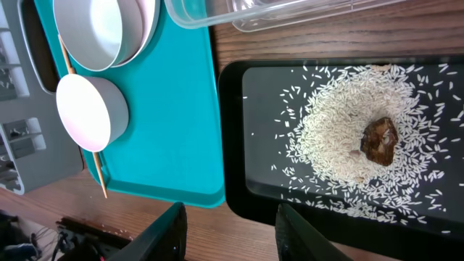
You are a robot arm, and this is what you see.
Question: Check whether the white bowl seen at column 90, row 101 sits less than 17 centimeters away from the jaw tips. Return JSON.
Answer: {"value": false}

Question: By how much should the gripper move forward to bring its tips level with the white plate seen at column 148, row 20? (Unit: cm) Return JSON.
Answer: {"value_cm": 25}

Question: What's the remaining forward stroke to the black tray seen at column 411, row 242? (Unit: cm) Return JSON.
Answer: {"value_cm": 10}

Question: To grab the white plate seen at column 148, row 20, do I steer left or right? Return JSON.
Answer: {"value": "left"}

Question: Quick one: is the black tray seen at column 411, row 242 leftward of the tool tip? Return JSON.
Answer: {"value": false}

